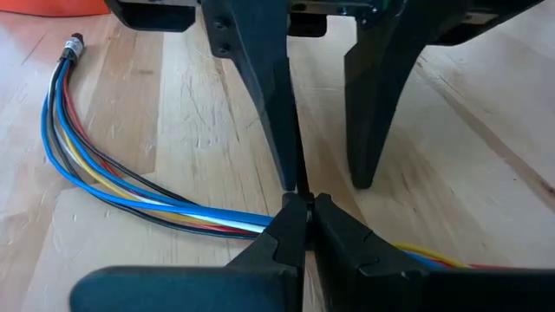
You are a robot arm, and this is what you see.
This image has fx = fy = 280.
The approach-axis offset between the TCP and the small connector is 0.13 meters.
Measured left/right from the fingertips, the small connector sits 0.17 meters left.
